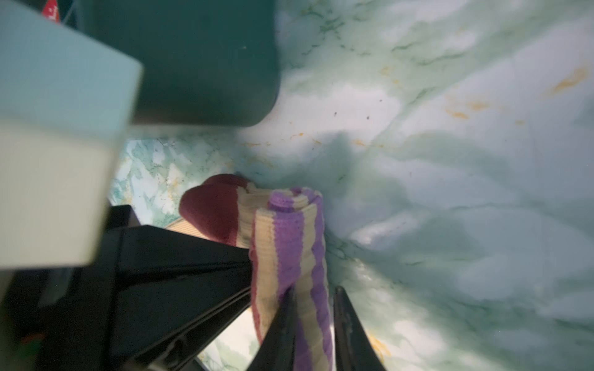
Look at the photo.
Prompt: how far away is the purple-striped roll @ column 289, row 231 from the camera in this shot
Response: approximately 0.082 m

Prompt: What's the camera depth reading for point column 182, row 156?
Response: approximately 0.199 m

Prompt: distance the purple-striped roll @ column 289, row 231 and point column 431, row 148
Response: approximately 0.067 m

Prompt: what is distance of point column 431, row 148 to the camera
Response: approximately 0.088 m

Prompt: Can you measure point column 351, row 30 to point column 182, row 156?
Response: approximately 0.180 m

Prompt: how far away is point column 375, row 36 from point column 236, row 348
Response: approximately 0.251 m

